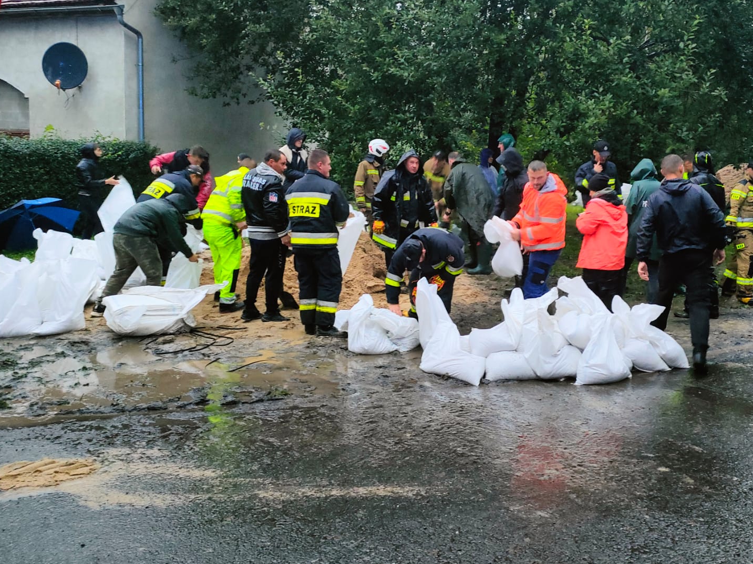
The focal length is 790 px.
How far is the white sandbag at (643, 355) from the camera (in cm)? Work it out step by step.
Endpoints: (622, 347), (670, 368)
Real size ≈ 42.8 cm
Apparent size = √((670 − 622)² + (368 − 347)²) = 52 px
Depth = focal length × real size ÷ apparent size = 790 × 42.8 ÷ 52 = 650.2 cm
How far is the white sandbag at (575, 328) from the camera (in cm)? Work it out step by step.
Endpoints: (582, 312), (582, 351)
Real size ≈ 31.5 cm
Apparent size = 351 − 312 = 39 px
Depth = focal length × real size ÷ apparent size = 790 × 31.5 ÷ 39 = 638.1 cm
